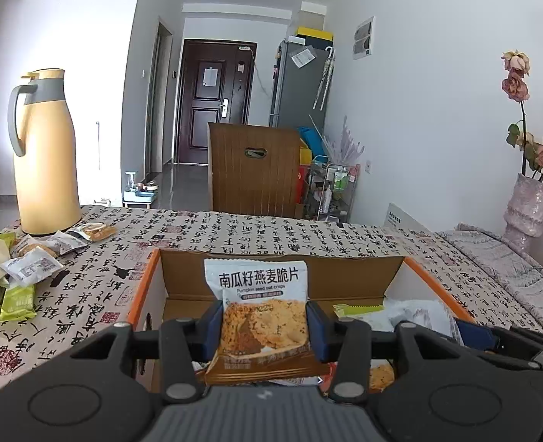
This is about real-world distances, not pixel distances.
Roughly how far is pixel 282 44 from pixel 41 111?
285.9 centimetres

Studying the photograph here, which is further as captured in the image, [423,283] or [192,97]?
[192,97]

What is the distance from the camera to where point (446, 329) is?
0.571ft

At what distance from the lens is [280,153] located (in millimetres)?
1173

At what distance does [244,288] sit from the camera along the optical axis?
0.165 metres

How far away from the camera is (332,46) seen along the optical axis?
2.668 meters

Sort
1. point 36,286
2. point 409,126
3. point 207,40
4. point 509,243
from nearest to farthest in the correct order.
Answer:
point 36,286 → point 509,243 → point 409,126 → point 207,40

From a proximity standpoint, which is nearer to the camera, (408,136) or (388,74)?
(408,136)

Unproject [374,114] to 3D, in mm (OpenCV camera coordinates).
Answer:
(717, -749, 1821)

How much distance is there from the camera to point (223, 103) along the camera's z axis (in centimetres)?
434.2

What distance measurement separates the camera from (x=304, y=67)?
269.4 centimetres

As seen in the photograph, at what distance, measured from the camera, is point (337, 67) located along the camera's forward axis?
255.8 centimetres

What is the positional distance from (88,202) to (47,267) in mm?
2640

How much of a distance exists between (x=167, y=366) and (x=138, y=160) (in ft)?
10.833

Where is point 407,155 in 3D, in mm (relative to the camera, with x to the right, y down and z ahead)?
(752, -369, 1435)

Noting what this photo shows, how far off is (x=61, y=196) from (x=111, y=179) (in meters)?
2.308

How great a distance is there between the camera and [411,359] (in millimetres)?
68
